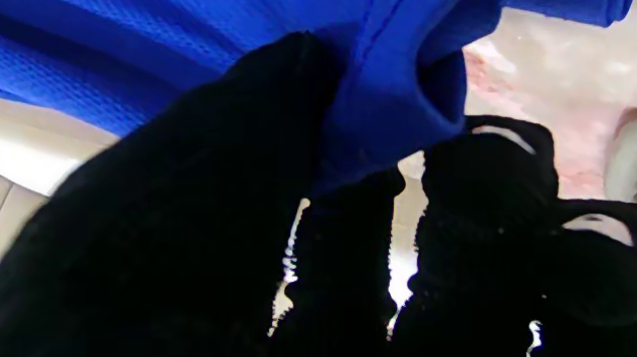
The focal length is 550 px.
Query: Estimate the distance between the camera and point [619, 92]. Roughly is fine.
Result: 0.25 meters
Query: checking depth order, point [550, 77] or point [626, 31] nearer the camera?
Result: Point [626, 31]
Query: Which is further into the scene, point [39, 167] or point [596, 93]?
Result: Point [39, 167]
Query: Taking depth into account, what's the distance between point [619, 92] and point [550, 77]? Roughly is fine.
Result: 0.03 meters
